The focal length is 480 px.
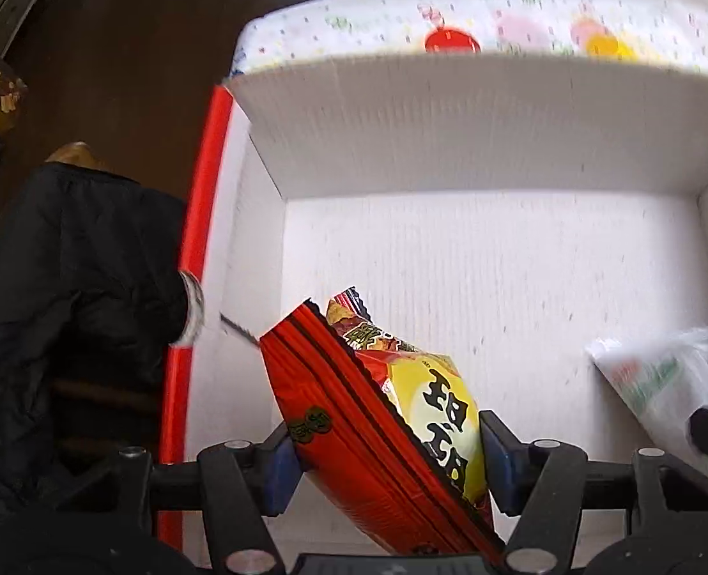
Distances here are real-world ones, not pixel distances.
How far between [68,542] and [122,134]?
62.41 inches

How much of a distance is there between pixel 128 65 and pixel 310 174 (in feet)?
5.45

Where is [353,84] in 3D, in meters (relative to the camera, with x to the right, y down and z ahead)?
(-0.002, -0.093, 0.205)

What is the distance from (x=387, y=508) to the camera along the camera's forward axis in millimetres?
112

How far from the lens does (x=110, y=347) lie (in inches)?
14.44

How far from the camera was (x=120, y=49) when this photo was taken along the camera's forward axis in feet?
5.08

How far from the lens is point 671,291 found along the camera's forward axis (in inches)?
9.45

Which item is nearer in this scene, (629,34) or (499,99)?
(499,99)

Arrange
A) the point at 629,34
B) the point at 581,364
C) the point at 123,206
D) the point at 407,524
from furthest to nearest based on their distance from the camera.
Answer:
the point at 123,206 → the point at 629,34 → the point at 581,364 → the point at 407,524

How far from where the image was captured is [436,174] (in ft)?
0.88

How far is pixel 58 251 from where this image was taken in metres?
0.33

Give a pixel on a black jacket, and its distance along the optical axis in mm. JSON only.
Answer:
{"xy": [64, 316], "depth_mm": 320}

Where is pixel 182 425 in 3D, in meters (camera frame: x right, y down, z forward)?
(-0.061, 0.048, 0.156)

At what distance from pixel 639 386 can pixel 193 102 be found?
1.46 m

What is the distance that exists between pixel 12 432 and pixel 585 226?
416mm

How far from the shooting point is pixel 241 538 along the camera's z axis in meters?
0.07

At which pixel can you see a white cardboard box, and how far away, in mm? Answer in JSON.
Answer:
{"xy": [461, 136], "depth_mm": 235}

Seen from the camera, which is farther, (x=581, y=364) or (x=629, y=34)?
(x=629, y=34)

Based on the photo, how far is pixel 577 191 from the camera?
26.9 cm
